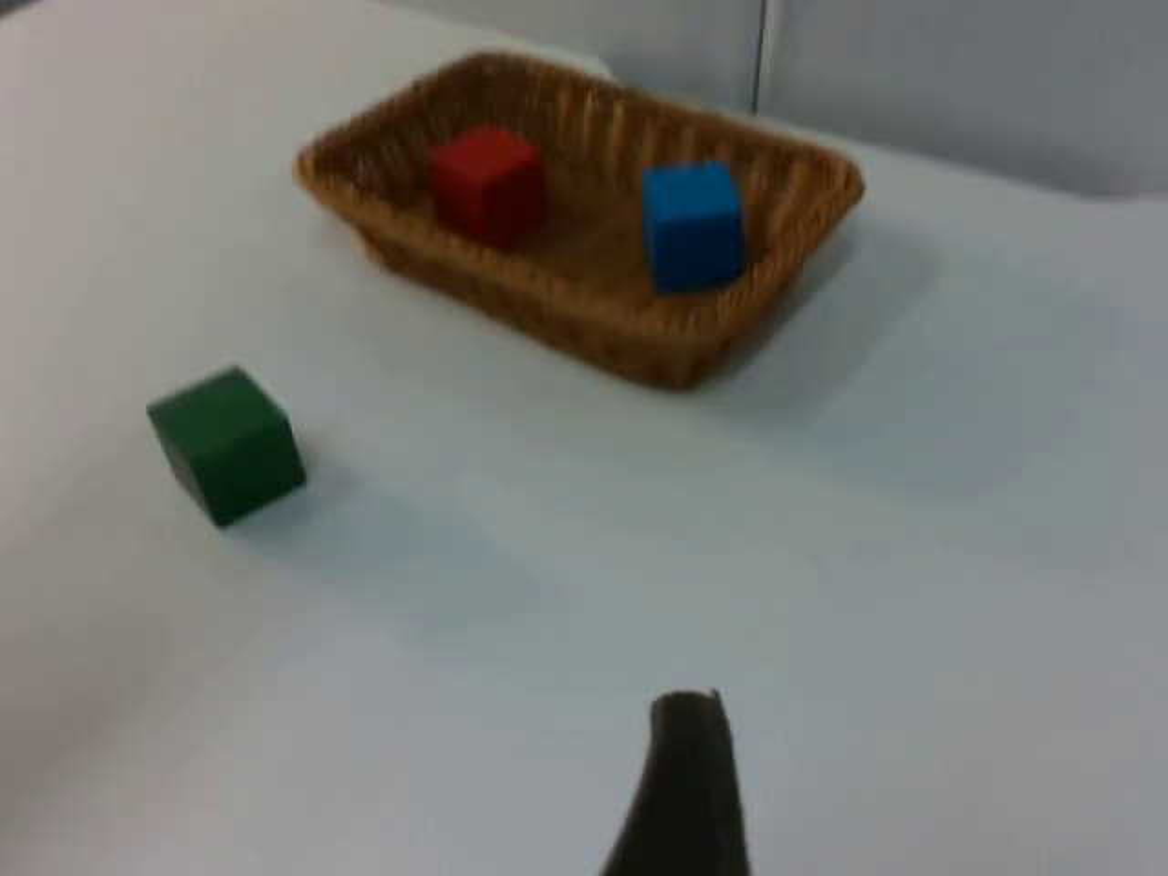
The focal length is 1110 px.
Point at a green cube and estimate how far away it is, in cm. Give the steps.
Pixel: (225, 437)
Edge pixels: (199, 382), (261, 506)
Size in pixels = √((261 - 199)² + (506 - 382)²) = 139 px
Physical size ≈ 6.6 cm
Distance = focal length · physical size / size in pixels = 1110 · 6.6 / 139 = 52.7 cm
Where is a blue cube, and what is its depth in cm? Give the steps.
Pixel: (696, 238)
Edge pixels: (687, 166), (700, 288)
Size in pixels = √((700 - 687)² + (288 - 166)²) = 123 px
Physical size ≈ 6.8 cm
Distance = focal length · physical size / size in pixels = 1110 · 6.8 / 123 = 61.4 cm
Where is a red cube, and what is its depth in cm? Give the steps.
Pixel: (488, 190)
Edge pixels: (431, 190), (544, 182)
Size in pixels = √((544 - 431)² + (190 - 182)²) = 113 px
Physical size ≈ 6.7 cm
Distance = focal length · physical size / size in pixels = 1110 · 6.7 / 113 = 65.8 cm
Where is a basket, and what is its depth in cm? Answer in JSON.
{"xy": [617, 123], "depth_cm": 70.2}
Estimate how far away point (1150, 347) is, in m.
0.611
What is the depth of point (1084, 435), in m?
0.565
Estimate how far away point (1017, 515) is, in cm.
52.9
